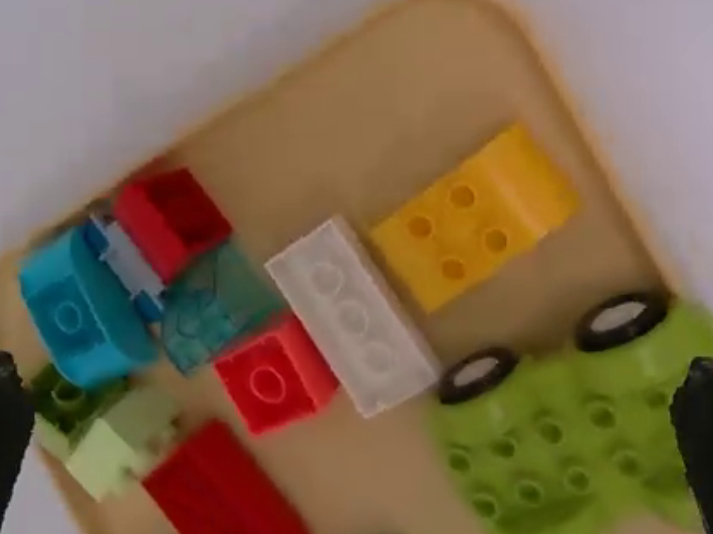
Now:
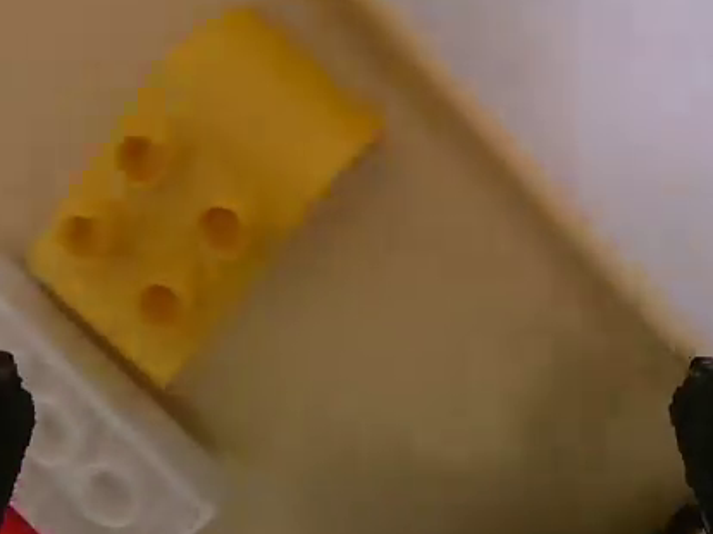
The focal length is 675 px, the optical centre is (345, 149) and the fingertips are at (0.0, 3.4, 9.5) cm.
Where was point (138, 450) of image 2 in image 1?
[402, 340]
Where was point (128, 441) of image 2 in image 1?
[397, 334]
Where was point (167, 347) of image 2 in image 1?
[448, 290]
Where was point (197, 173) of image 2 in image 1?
[490, 210]
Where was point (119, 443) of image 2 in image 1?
[390, 335]
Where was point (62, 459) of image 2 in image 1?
[355, 335]
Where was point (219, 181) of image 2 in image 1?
[501, 217]
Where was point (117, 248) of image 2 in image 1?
[438, 237]
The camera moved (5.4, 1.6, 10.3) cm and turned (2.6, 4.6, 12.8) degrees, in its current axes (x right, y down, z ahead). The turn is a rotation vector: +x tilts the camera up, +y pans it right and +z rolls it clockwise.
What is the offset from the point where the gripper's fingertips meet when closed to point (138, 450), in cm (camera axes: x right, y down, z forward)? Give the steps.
In image 1: (402, 340)
Lens distortion: small
With the camera's turn undone = (402, 340) rotated by (-2.6, -4.6, -12.8) degrees = (393, 360)
Disparity in x = 393 - 138 = 255 px
Pixels from centre = 393 - 345 = 48 px
Depth = (focal length * move right - pixels from centre * move ahead) / disparity = (675 * 5.4 - 48 * 10.3) / 255 = (3645 - 494.4) / 255 = 3150.6 / 255 = 12.4 cm
Right of the camera = (x - centre x) * depth / focal length = (138 - 345) * 12.4 / 675 = -3.8 cm
Down from the camera = (y - centre y) * depth / focal length = (450 - 149) * 12.4 / 675 = 5.5 cm
Offset = (right, down, depth) - fingertips = (-3.8, 5.5, 12.4) - (0.0, 3.4, 9.5) = (-3.8, 2.1, 2.9) cm
Would closing now pinch that exact spot? no
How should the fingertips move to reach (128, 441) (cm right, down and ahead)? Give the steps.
In image 1: (397, 334)
Lens distortion: small
With the camera's turn undone = (397, 334) rotated by (-2.6, -4.6, -12.8) degrees = (387, 356)
Disparity in x = 387 - 128 = 259 px
Pixels from centre = 387 - 345 = 42 px
Depth = (focal length * move right - pixels from centre * move ahead) / disparity = (675 * 5.4 - 42 * 10.3) / 259 = (3645 - 432.6) / 259 = 3212.4 / 259 = 12.4 cm
Right of the camera = (x - centre x) * depth / focal length = (128 - 345) * 12.4 / 675 = -4.0 cm
Down from the camera = (y - centre y) * depth / focal length = (441 - 149) * 12.4 / 675 = 5.4 cm
Offset = (right, down, depth) - fingertips = (-4.0, 5.4, 12.4) - (0.0, 3.4, 9.5) = (-4.0, 2.0, 2.9) cm
Would closing now pinch that exact spot? no
